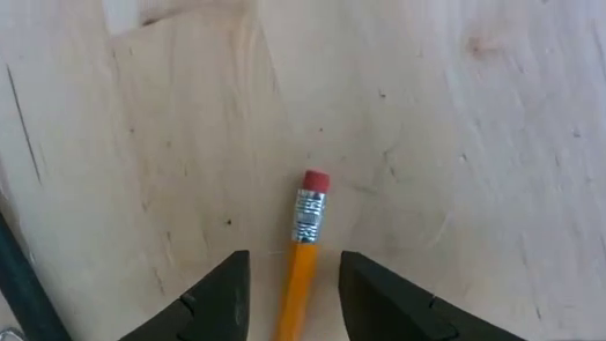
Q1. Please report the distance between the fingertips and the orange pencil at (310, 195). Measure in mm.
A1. 23 mm from the fingertips.

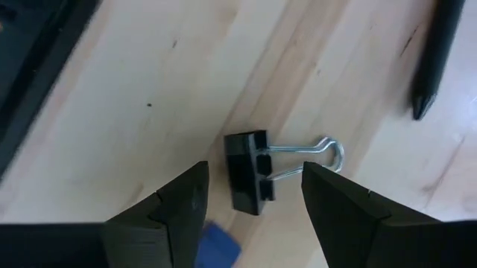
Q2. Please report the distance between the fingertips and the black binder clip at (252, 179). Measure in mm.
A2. 8 mm from the fingertips.

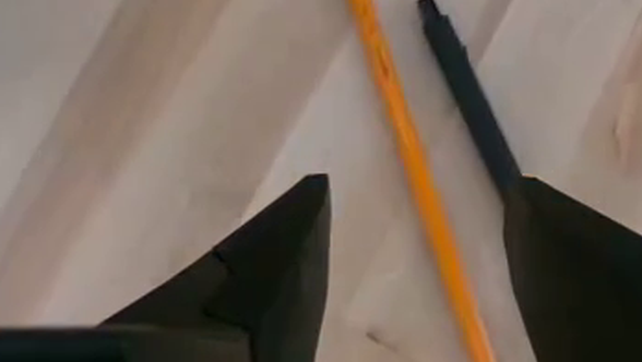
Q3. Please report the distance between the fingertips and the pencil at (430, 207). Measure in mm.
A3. 97 mm from the fingertips.

